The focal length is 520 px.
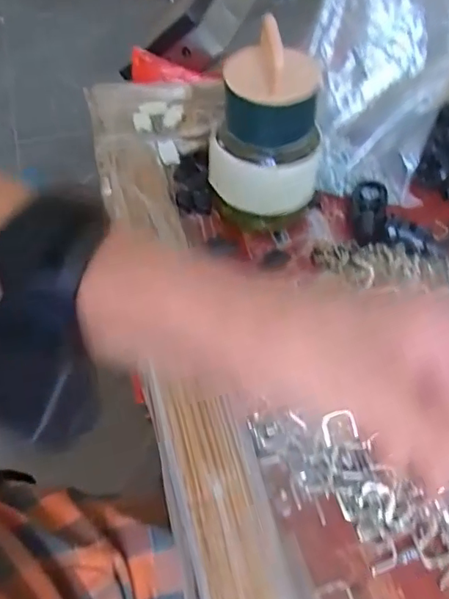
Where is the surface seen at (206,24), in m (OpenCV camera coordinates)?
(-0.022, -0.354, 0.681)

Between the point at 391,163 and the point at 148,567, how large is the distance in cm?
35.0

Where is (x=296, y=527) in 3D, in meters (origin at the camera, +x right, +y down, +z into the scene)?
(0.037, 0.117, 0.264)

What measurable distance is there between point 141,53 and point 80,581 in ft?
1.881

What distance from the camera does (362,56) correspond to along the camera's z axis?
39.8cm

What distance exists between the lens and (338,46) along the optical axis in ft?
1.272

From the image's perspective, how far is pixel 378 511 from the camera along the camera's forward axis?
26.5 cm

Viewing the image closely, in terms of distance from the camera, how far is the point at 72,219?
19.0 cm

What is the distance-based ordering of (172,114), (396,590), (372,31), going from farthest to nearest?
(172,114) → (372,31) → (396,590)

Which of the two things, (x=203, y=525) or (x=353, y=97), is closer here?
(x=203, y=525)

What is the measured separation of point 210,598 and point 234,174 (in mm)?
261

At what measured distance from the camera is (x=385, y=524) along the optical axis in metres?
0.263

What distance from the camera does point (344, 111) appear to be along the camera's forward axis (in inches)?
16.04

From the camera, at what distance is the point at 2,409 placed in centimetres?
20.5

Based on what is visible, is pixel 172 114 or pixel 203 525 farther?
pixel 172 114

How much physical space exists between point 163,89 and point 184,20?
0.261 m

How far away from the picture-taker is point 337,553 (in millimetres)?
257

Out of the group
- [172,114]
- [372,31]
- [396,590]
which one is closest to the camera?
[396,590]

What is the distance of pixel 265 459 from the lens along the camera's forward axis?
0.926 feet

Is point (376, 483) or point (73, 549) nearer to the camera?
point (376, 483)

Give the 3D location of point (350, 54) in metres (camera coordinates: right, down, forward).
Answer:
(0.096, -0.185, 0.391)

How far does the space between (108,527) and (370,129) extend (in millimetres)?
354

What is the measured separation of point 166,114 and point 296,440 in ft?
0.986
